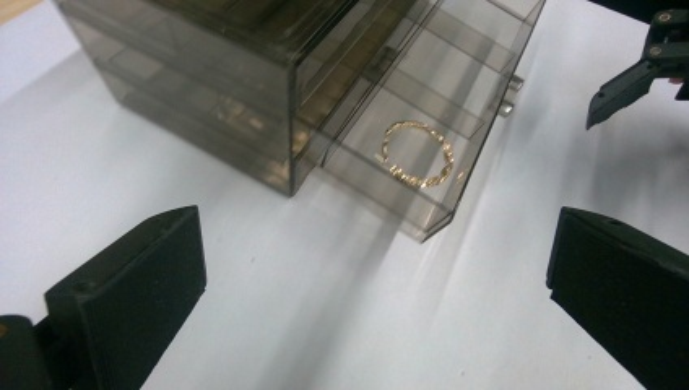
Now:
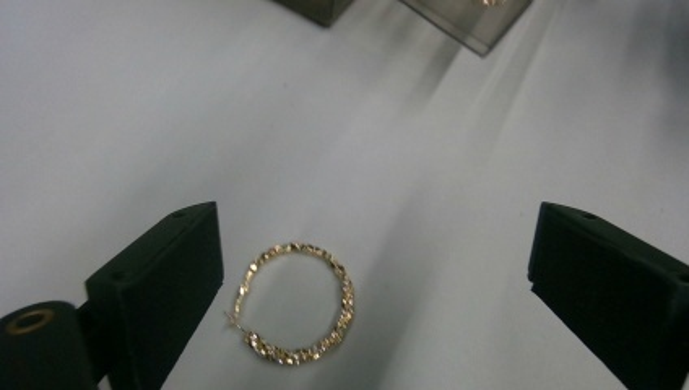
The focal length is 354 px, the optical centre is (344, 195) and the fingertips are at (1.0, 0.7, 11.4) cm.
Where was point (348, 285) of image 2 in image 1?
out of view
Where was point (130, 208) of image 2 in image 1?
out of view
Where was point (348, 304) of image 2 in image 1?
out of view
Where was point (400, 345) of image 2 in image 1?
out of view
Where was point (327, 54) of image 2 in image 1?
[290, 223]
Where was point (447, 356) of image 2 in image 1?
out of view
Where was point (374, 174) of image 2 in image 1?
[329, 344]
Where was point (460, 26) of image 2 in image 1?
[395, 211]
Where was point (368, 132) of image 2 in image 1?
[324, 301]
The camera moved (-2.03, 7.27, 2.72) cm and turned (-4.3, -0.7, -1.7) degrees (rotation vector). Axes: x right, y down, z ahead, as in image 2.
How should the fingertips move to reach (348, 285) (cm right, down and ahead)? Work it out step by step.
In image 1: out of view, so can't triangulate
Estimated depth ≈ 13.9 cm
Right of the camera = (x - centre x) * depth / focal length = (348 - 344) * 13.9 / 354 = 0.2 cm
Down from the camera = (y - centre y) * depth / focal length = (285 - 195) * 13.9 / 354 = 3.5 cm
Offset = (right, down, depth) - fingertips = (0.2, 3.5, 13.9) - (1.0, 0.7, 11.4) = (-0.8, 2.8, 2.5) cm
Between the fingers? no
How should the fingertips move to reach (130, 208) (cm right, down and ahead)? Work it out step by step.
In image 1: out of view, so can't triangulate
Estimated depth ≈ 14.0 cm
Right of the camera = (x - centre x) * depth / focal length = (130 - 344) * 14.0 / 354 = -8.5 cm
Down from the camera = (y - centre y) * depth / focal length = (208 - 195) * 14.0 / 354 = 0.5 cm
Offset = (right, down, depth) - fingertips = (-8.5, 0.5, 14.0) - (1.0, 0.7, 11.4) = (-9.5, -0.2, 2.6) cm
Between the fingers? no
